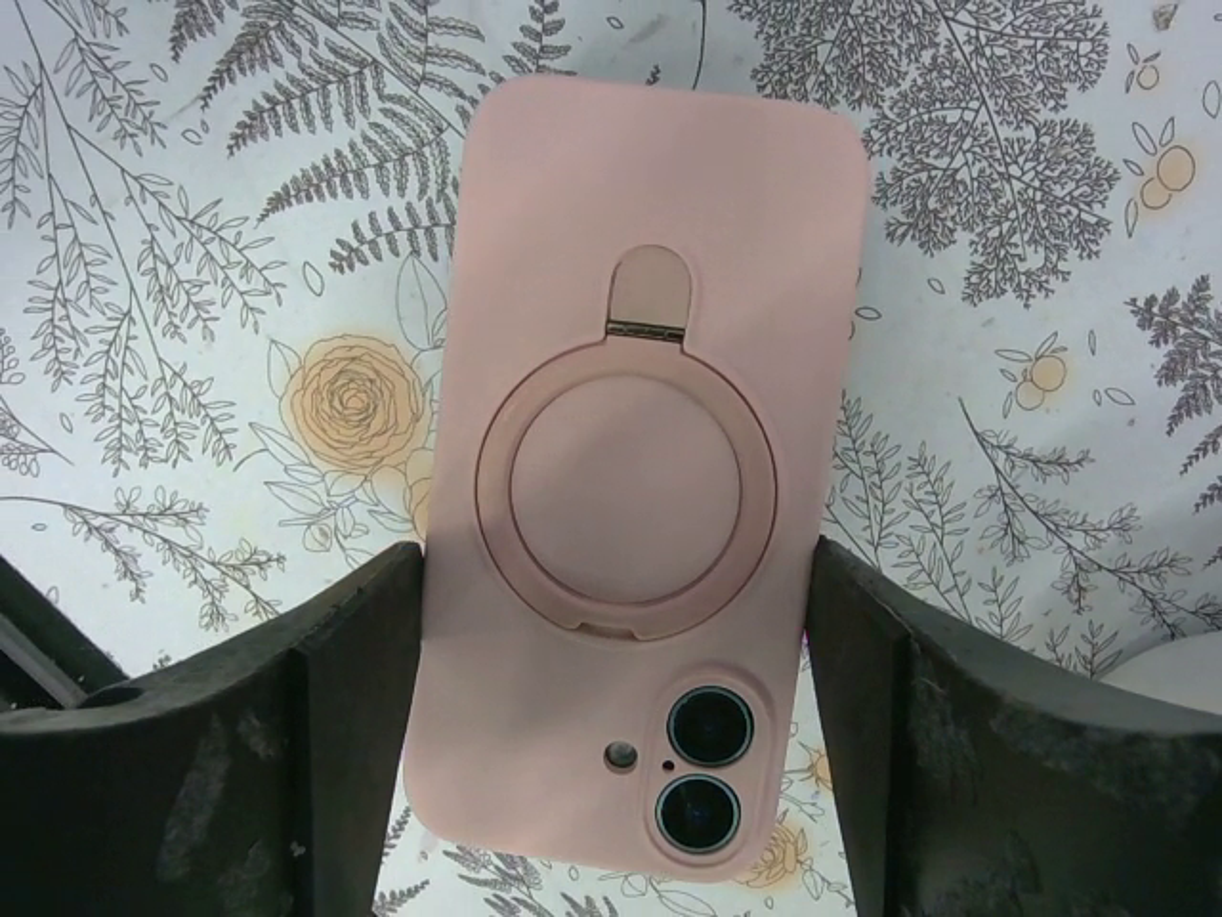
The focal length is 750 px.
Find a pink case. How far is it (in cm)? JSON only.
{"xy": [659, 243], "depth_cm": 13.6}
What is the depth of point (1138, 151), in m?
0.194
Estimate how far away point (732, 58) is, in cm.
18.9
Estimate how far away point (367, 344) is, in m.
0.206
